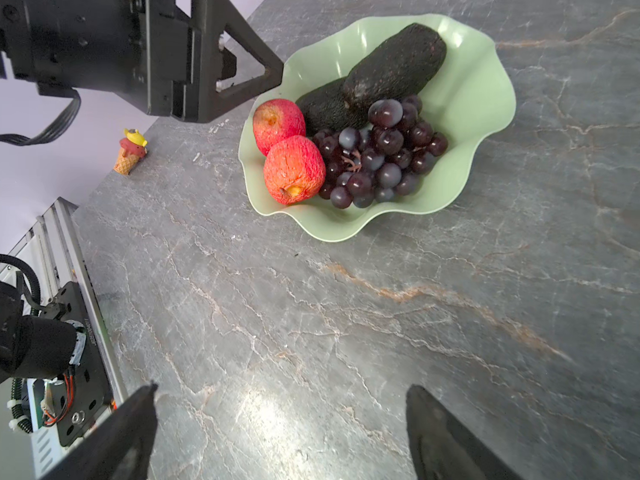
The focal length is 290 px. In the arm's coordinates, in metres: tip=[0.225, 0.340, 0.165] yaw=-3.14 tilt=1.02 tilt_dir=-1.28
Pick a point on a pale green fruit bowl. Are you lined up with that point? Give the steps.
Pale green fruit bowl: at (467, 96)
Where the gripper would land if it went straight down: (361, 402)
Offset right in the picture ≈ 0.121 m
Offset up in the picture ≈ 0.202 m
Picture right, in the arm's axes = (cos(yaw), sin(yaw)) = (cos(-3.14), sin(-3.14)) = (-1.000, -0.002)
Picture up, in the arm's axes = (-sin(yaw), cos(yaw)) = (0.002, -1.000)
Move = offset right × picture right + offset up × picture up = 0.121 × (-1.000, -0.002) + 0.202 × (0.002, -1.000) = (-0.121, -0.202) m
Goal = tip + move = (0.225, 0.340) + (-0.121, -0.202) = (0.104, 0.138) m
Length of the move = √((-0.121)² + (-0.202)²) = 0.235 m
Lined up (within 0.02 m)? 0.235 ≥ 0.02, so no
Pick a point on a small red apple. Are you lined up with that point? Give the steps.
Small red apple: at (276, 118)
Where the gripper would land if it went straight down: (361, 402)
Offset right in the picture ≈ -0.031 m
Offset up in the picture ≈ 0.214 m
Picture right, in the arm's axes = (cos(yaw), sin(yaw)) = (cos(-3.14), sin(-3.14)) = (-1.000, -0.002)
Picture up, in the arm's axes = (-sin(yaw), cos(yaw)) = (0.002, -1.000)
Move = offset right × picture right + offset up × picture up = -0.031 × (-1.000, -0.002) + 0.214 × (0.002, -1.000) = (0.031, -0.214) m
Goal = tip + move = (0.225, 0.340) + (0.031, -0.214) = (0.256, 0.126) m
Length of the move = √(0.031² + (-0.214)²) = 0.216 m
Lined up (within 0.02 m)? 0.216 ≥ 0.02, so no
